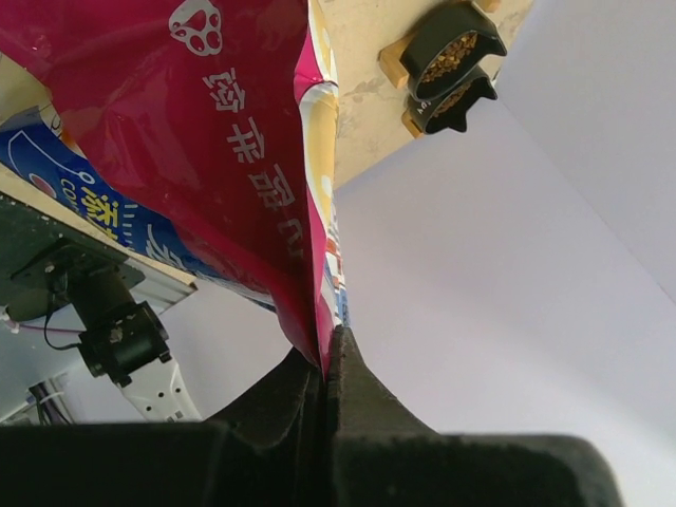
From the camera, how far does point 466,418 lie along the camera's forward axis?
0.801 meters

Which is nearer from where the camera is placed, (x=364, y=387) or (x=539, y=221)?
(x=364, y=387)

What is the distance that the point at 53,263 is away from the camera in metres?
0.494

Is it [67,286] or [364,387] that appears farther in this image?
[67,286]

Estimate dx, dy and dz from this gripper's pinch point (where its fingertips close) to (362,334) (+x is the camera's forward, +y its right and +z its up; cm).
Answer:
(68.9, 4.9, -12.3)

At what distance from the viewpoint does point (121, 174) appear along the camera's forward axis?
122 millimetres

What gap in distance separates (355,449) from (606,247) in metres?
0.998

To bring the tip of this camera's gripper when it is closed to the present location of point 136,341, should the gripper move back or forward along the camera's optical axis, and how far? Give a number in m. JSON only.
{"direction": "forward", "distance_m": 0.375}

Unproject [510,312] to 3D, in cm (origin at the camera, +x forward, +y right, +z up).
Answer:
(84.6, 32.8, -11.1)

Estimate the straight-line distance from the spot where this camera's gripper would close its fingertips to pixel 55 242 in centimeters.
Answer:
44.3

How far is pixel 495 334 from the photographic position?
837 millimetres

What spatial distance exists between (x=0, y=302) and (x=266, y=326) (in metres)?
0.426

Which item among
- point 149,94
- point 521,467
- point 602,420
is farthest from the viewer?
point 602,420

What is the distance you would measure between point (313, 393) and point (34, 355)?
2.456 ft

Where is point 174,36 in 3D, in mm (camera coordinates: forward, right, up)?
(112, -40, 53)

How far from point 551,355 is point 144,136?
868mm

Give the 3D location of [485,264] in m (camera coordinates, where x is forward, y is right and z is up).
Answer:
(0.868, 0.286, -0.021)

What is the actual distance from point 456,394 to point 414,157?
18.37 inches

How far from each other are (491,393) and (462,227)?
12.46 inches

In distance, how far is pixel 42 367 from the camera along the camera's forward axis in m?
0.737

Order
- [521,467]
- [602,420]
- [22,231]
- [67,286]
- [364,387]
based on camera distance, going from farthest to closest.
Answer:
[602,420]
[67,286]
[22,231]
[364,387]
[521,467]

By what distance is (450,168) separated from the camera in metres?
0.916

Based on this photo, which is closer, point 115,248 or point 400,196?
point 115,248

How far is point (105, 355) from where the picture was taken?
513 millimetres

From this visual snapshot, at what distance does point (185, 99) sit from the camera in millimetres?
113

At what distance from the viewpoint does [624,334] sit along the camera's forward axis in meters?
0.836

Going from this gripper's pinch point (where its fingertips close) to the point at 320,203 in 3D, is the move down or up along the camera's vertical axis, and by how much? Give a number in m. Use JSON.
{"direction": "up", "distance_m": 0.037}
